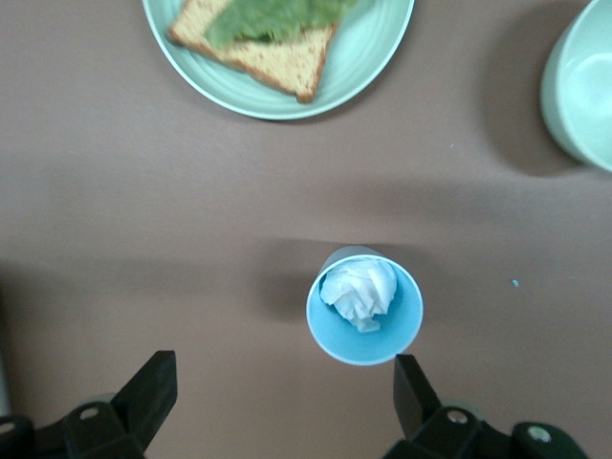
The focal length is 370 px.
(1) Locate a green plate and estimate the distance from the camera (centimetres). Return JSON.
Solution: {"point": [383, 57], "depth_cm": 27.0}
